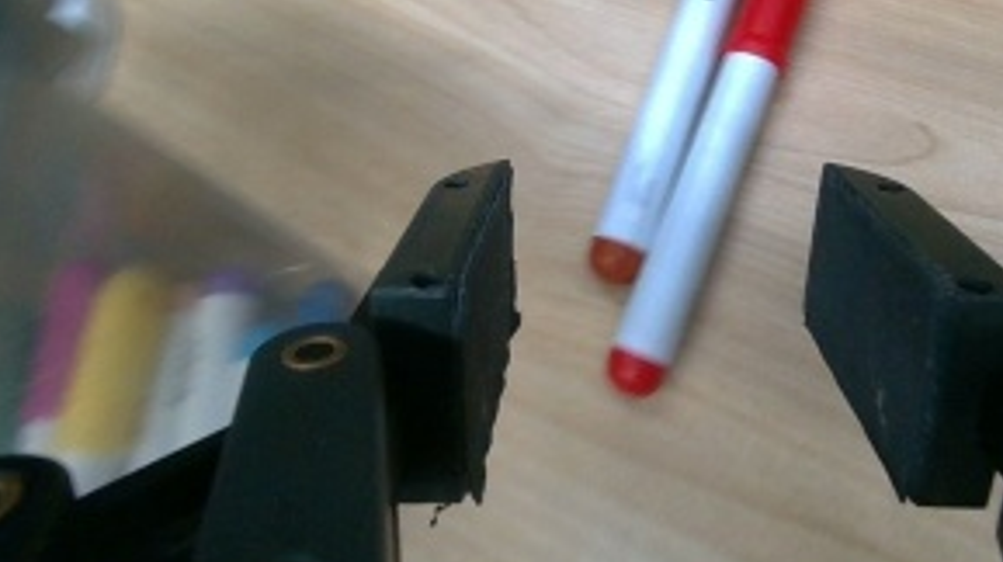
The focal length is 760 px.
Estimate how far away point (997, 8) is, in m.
0.199
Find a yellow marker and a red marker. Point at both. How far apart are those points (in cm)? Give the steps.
Yellow marker: at (123, 341), depth ≈ 20.3 cm
Red marker: at (654, 324), depth ≈ 17.9 cm
Gap in the image plane ≈ 14.2 cm
Depth gap = 20.3 − 17.9 = 2.4 cm
Distance = √(gap in the image plane² + depth gap²) = √(14.2² + 2.4²) = 14.4 cm
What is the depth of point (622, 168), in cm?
19.5
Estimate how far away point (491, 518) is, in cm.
18.7
